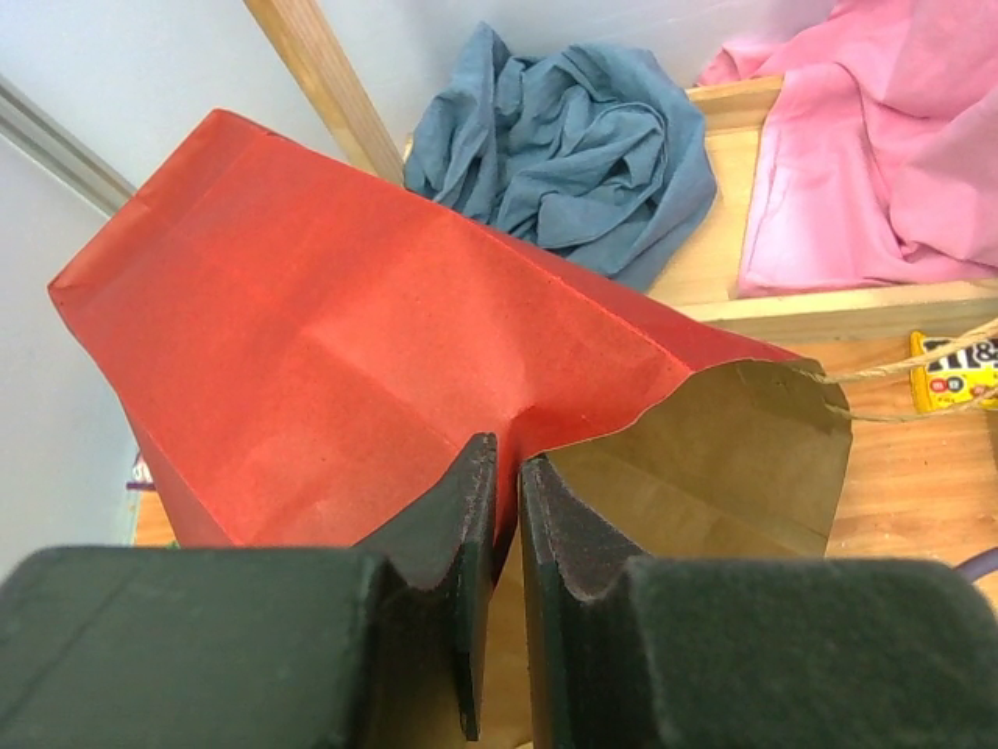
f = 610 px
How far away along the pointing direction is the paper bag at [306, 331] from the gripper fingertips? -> ~5.5 centimetres
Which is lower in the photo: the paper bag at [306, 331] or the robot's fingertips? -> The robot's fingertips
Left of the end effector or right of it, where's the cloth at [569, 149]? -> Right
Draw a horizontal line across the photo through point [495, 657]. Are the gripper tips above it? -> Yes
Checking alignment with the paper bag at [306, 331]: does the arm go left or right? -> Left
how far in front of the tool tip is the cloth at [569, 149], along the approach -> ~37.5 centimetres
